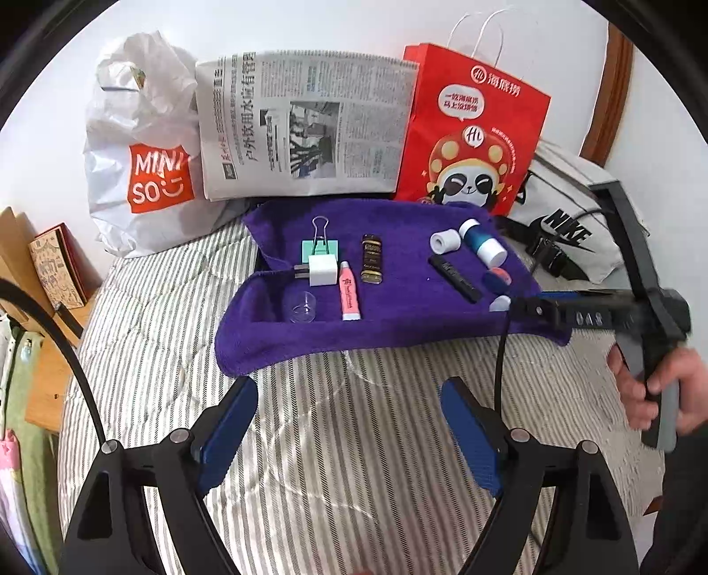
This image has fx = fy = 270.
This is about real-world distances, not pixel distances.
Operator: Give me the direct distance from the spot at [248, 402] to the spot at [242, 261].
Robot: around 24.6 centimeters
Operator: Estimate the camera's range to the spot at [248, 402].
Robot: around 10.1 centimeters
Operator: Can you tell how far the spot at [325, 200] is from the camera?
Robot: around 34.2 centimeters
Operator: is the spot at [242, 261] more distant from the lens than the spot at [526, 359]
Robot: yes
Operator: Tell me the distance between the spot at [526, 359] and the spot at [384, 227].
Robot: around 25.2 centimeters
